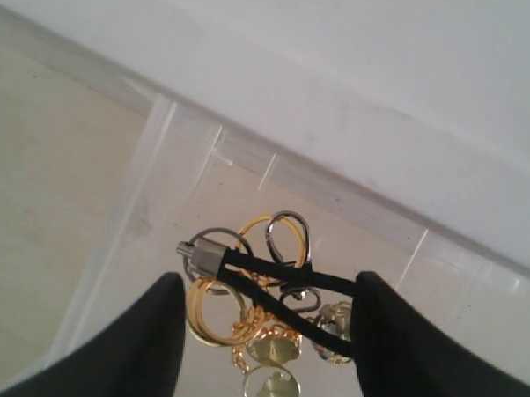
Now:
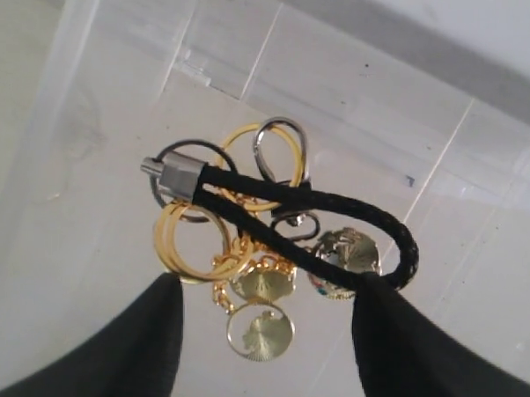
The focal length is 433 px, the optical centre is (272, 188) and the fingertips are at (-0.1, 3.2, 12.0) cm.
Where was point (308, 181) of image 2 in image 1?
[310, 263]
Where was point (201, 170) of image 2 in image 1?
[224, 253]
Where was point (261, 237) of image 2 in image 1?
[271, 308]
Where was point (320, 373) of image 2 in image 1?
out of view
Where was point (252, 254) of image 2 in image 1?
[264, 323]
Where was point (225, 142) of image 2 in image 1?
[244, 229]
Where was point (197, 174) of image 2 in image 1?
[221, 256]
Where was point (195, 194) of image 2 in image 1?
[218, 272]
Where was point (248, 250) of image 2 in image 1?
[261, 319]
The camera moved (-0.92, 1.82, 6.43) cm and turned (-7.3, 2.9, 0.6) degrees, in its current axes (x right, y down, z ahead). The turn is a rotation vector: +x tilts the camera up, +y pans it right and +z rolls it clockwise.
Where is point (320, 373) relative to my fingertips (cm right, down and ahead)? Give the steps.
Same point in image 1: out of view, so can't triangulate
Depth ≈ 31.0 cm
Right of the camera = (x − centre x) × depth ÷ focal length = (320 − 272) × 31.0 ÷ 433 = 3.4 cm
Down from the camera = (y − centre y) × depth ÷ focal length = (373 − 188) × 31.0 ÷ 433 = 13.2 cm
From the fingertips = (right, down, depth) − fingertips = (3.4, 13.2, 31.0) − (-0.1, 3.2, 12.0) = (3.5, 10.0, 19.0) cm
If I closed now, would that point be between the fingertips? no
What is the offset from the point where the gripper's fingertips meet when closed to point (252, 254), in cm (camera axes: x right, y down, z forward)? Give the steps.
Same point in image 1: (264, 323)
Lens distortion: small, but the point shifts too little to triangulate reliably
Depth ≈ 15.4 cm
Right of the camera = (x − centre x) × depth ÷ focal length = (252 − 272) × 15.4 ÷ 433 = -0.7 cm
Down from the camera = (y − centre y) × depth ÷ focal length = (254 − 188) × 15.4 ÷ 433 = 2.3 cm
From the fingertips = (right, down, depth) − fingertips = (-0.7, 2.3, 15.4) − (-0.1, 3.2, 12.0) = (-0.6, -0.9, 3.4) cm
If I closed now, would that point be between the fingertips? no
